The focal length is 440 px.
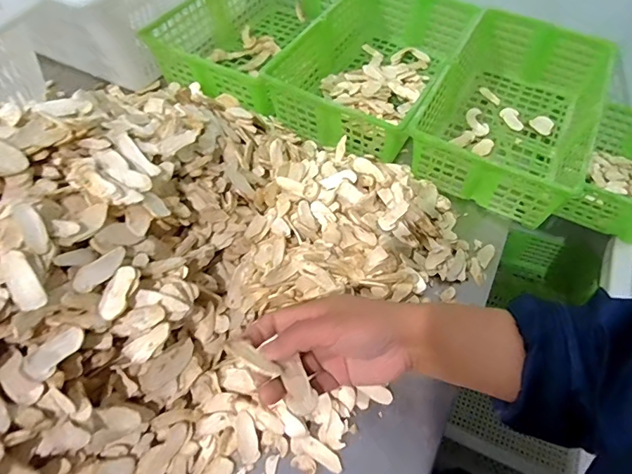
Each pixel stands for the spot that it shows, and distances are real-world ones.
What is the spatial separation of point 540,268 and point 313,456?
32.03 inches

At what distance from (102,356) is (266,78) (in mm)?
380

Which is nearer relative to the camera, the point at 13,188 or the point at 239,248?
the point at 13,188

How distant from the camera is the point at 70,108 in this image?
467 mm

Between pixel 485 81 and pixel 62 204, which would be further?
pixel 485 81

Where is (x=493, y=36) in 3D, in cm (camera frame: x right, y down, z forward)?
(30.6, -34.4, 69.9)

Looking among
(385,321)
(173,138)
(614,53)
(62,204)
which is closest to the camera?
(385,321)

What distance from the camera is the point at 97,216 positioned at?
39.5cm

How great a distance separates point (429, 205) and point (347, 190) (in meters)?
0.112

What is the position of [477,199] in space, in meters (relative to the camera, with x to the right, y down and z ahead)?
(0.220, -0.051, 0.568)

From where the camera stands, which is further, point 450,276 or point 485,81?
point 485,81

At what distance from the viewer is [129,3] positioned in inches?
24.29

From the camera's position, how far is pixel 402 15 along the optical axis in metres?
0.750

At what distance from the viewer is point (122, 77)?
72.1 centimetres

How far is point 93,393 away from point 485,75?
717mm

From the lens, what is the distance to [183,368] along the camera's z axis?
43.9 centimetres

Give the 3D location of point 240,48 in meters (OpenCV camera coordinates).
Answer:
(-0.135, -0.342, 0.787)

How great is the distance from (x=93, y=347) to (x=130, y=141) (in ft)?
0.633

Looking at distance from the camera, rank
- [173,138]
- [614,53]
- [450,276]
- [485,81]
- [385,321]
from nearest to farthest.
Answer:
[385,321] < [173,138] < [450,276] < [614,53] < [485,81]

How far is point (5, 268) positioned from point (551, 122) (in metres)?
0.702

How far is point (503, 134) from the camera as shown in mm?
642

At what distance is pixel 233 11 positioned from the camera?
800mm

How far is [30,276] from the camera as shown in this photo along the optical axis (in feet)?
1.151
